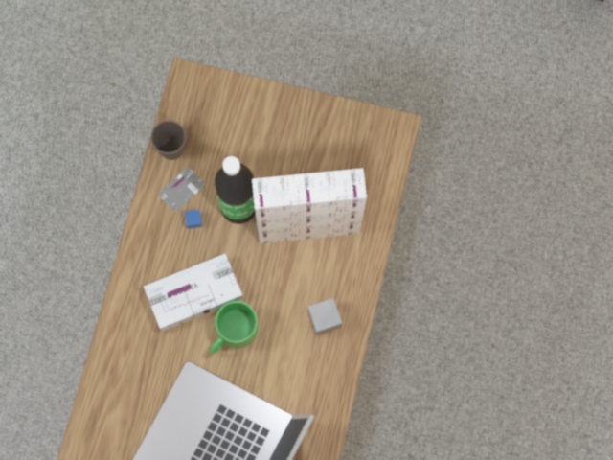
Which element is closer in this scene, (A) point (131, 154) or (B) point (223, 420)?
(B) point (223, 420)

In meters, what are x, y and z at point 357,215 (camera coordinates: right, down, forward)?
(0.098, -0.028, 2.516)

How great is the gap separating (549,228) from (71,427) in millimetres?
1425

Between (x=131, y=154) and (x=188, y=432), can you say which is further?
(x=131, y=154)

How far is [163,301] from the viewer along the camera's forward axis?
8.519 ft

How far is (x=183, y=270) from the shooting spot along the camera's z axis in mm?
2611

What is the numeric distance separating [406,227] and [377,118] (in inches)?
28.58

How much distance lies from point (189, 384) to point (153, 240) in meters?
0.305

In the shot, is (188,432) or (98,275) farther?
(98,275)

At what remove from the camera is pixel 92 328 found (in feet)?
10.978

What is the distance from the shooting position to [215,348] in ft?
8.377

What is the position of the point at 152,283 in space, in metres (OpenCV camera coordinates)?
(-0.304, 0.105, 2.605)

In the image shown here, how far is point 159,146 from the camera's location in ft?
8.838

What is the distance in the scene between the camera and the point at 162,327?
8.481 ft

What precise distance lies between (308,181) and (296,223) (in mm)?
156

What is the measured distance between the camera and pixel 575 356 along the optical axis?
10.938 feet

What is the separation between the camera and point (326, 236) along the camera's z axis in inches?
104.80
